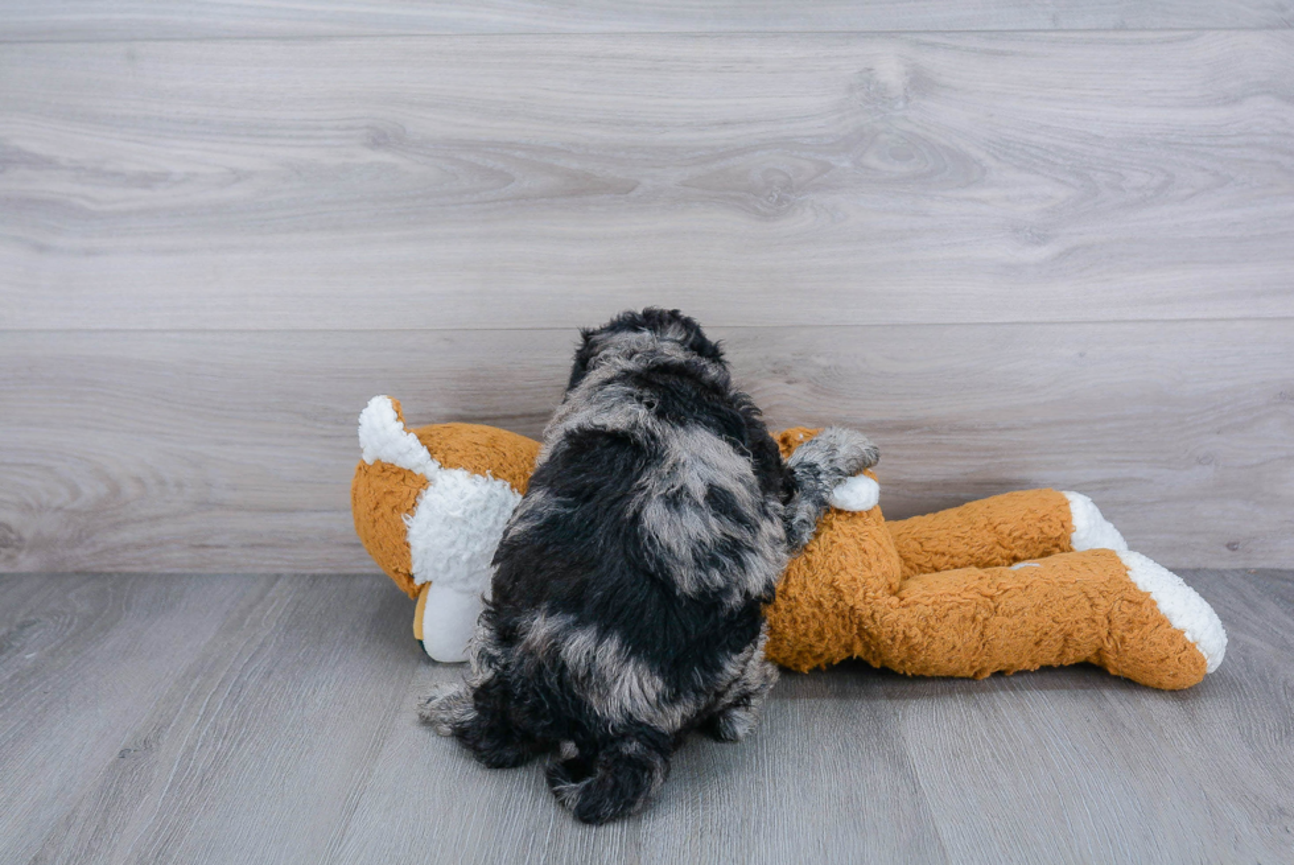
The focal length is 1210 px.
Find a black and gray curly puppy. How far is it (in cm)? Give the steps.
Location: (639, 571)
Endpoints: (552, 789), (722, 357)
Size in pixels = sqrt((722 - 552)^2 + (789 - 357)^2) = 464 px
True size: about 27.8 cm
Depth = focal length * true size / size in pixels = 1210 * 27.8 / 464 = 72.5 cm
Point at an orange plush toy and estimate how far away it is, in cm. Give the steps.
Location: (833, 581)
Endpoints: (351, 502), (1223, 634)
Size in pixels = sqrt((1223 - 351)^2 + (634 - 502)^2) = 882 px
True size: about 60.5 cm
Depth = focal length * true size / size in pixels = 1210 * 60.5 / 882 = 83.0 cm
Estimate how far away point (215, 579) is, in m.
1.015
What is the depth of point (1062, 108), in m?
0.903
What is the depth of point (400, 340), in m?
0.949
